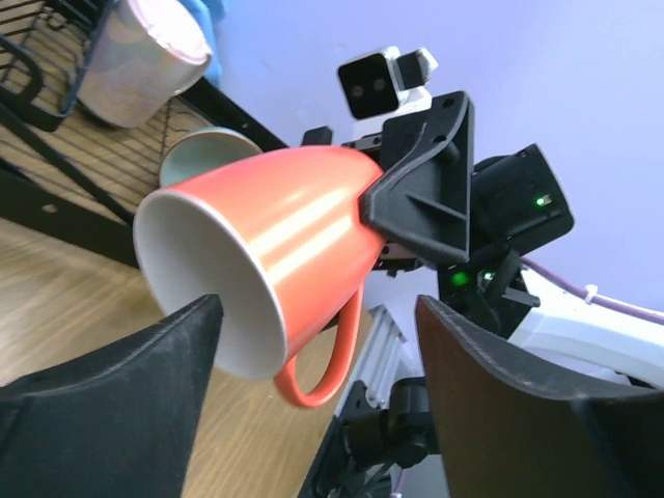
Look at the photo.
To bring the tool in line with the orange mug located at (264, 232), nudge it left.
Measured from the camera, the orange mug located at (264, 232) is 0.13 m away.
